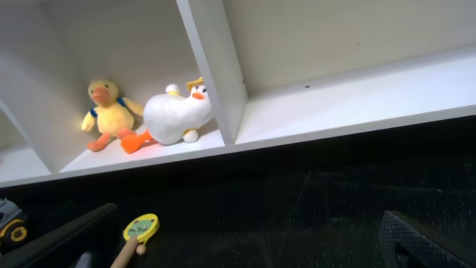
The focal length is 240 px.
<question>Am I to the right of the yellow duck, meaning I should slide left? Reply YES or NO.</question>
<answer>YES</answer>
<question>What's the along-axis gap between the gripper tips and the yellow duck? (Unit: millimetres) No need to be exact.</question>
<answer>Along the tool axis, the yellow duck sits beyond the tool tip by 340 mm.</answer>
